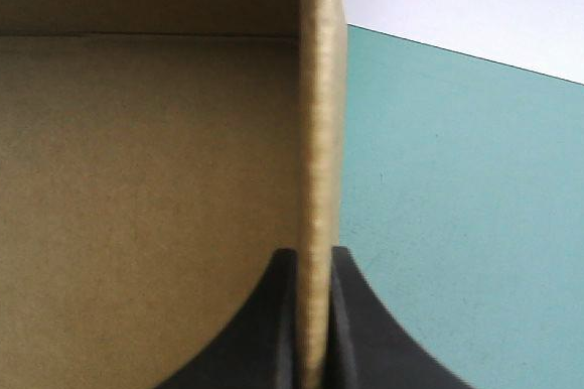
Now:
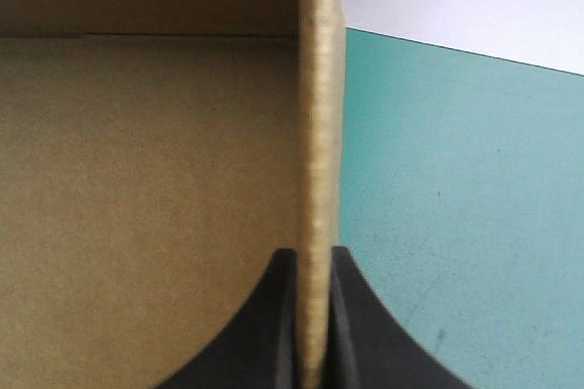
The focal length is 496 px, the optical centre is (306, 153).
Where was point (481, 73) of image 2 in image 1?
[424, 61]
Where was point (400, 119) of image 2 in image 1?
[346, 103]
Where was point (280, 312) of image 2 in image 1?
on the gripper
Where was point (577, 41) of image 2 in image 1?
[511, 35]
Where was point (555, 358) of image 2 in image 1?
[481, 328]
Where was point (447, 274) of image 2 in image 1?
[386, 252]
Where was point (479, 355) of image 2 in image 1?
[414, 326]
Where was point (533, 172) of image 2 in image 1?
[467, 157]
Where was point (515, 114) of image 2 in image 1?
[453, 102]
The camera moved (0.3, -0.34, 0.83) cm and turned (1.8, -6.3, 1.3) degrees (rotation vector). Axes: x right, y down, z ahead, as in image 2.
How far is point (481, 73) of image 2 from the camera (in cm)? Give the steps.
Match in image 1: (424, 61)
Lens distortion: small
Corrected for the turn = (424, 61) rotated by (-1.8, 6.3, -1.3) degrees = (481, 71)
Shift in y = 71 − 73 = -2 px, too small to triangulate
Depth by eye ≈ 60.8 cm
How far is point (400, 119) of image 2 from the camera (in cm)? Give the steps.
Match in image 1: (346, 103)
Lens distortion: small
Corrected for the turn = (346, 103) rotated by (-1.8, 6.3, -1.3) degrees = (400, 117)
Shift in y = 117 − 119 = -2 px, too small to triangulate
Depth by eye ≈ 58.5 cm
